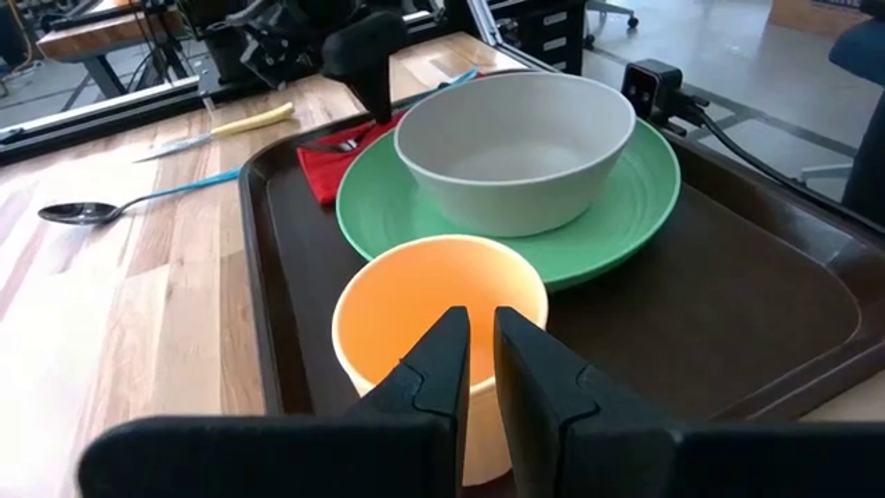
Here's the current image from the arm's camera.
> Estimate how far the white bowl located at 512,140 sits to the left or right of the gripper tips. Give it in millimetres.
Right: 50 millimetres
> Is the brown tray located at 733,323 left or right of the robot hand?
Right
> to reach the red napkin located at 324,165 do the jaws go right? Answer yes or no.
No
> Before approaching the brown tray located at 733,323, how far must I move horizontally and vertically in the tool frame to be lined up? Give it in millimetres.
Right: 156 millimetres, down: 71 millimetres
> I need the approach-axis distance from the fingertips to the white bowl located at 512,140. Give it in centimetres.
32.2 centimetres
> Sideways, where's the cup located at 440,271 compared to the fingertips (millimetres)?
Left: 13 millimetres
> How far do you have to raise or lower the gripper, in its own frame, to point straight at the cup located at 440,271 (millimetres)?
Down: 27 millimetres
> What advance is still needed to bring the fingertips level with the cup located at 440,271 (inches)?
4.1 inches
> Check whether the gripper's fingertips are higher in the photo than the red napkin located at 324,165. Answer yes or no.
No
